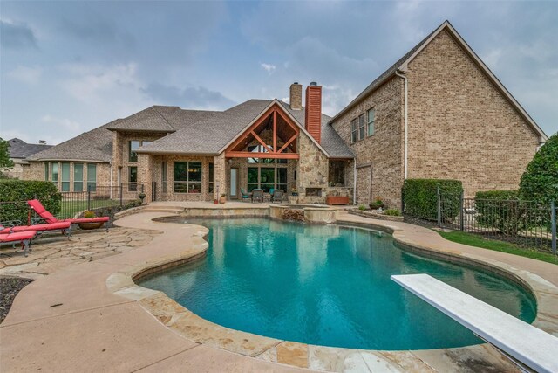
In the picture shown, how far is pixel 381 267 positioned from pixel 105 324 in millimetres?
5407

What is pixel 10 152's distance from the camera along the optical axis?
33594 millimetres

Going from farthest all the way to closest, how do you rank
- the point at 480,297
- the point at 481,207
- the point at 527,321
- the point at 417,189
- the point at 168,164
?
the point at 168,164, the point at 417,189, the point at 481,207, the point at 480,297, the point at 527,321

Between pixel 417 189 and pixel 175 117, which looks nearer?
pixel 417 189

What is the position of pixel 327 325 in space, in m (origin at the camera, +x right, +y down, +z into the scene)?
(0.69, 1.98, 3.54)

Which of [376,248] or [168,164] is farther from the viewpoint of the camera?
[168,164]

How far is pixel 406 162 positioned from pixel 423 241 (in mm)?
6608

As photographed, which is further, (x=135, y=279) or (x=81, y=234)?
(x=81, y=234)

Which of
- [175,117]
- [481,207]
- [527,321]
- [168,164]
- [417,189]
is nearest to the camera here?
[527,321]

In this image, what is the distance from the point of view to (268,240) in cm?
859

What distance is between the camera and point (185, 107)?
89.8ft

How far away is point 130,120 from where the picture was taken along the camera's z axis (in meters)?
20.0

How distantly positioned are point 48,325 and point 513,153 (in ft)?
63.2

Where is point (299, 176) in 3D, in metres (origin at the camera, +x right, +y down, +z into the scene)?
(1.40, -0.66, 17.02)

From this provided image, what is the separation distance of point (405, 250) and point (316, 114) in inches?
530

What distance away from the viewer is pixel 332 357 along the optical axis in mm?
2229

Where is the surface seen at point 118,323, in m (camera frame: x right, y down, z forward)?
(-1.72, 1.46, 2.65)

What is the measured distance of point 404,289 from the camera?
467 centimetres

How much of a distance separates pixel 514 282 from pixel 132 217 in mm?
12840

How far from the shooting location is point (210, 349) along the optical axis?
2.25 meters

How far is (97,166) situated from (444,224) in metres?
22.8

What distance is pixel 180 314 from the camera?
289 centimetres

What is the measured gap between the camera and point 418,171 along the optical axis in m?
12.9
